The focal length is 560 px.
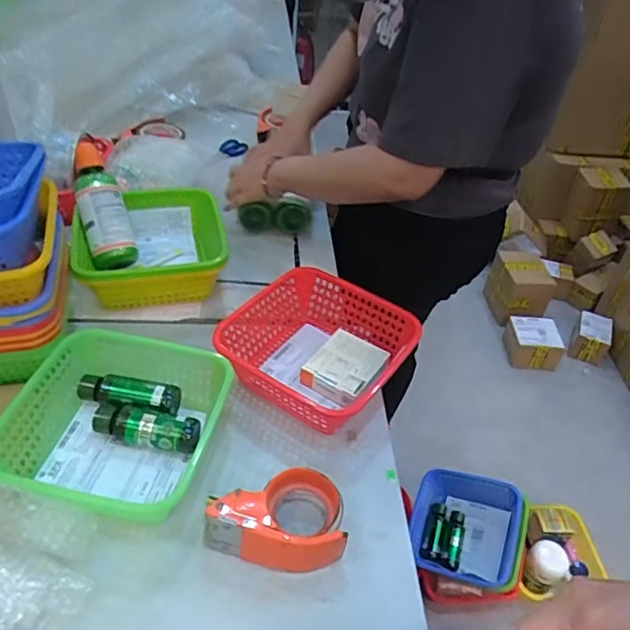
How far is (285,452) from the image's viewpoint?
69.8 cm

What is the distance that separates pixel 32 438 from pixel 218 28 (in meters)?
1.052

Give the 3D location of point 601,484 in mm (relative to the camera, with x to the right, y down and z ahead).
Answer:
(868, 513, 1680)

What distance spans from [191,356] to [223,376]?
0.047 metres

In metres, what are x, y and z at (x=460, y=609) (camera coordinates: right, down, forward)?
(0.335, 0.678, 1.278)

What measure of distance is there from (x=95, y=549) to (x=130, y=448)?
0.129 meters

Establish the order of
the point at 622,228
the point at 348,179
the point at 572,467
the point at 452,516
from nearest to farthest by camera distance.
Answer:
the point at 348,179 → the point at 452,516 → the point at 572,467 → the point at 622,228

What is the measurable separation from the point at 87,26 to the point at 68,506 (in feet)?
3.315

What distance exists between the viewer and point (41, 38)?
3.631 feet

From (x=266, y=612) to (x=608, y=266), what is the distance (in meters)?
2.394

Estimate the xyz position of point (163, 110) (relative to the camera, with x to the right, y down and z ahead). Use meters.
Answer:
(-0.343, -0.465, 1.261)

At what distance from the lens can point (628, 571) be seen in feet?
5.009

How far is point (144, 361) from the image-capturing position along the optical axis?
71.6cm

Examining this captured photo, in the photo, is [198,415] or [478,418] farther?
[478,418]

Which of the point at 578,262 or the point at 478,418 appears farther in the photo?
the point at 578,262

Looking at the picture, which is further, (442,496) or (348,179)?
(442,496)

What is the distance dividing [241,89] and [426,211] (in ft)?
2.506

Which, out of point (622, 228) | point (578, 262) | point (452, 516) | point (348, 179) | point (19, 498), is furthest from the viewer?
point (622, 228)

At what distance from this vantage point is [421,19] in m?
0.705

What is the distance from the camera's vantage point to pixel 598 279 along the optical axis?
7.482 ft

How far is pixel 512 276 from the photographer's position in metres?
2.043

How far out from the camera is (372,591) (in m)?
0.580

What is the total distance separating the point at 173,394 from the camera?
709mm
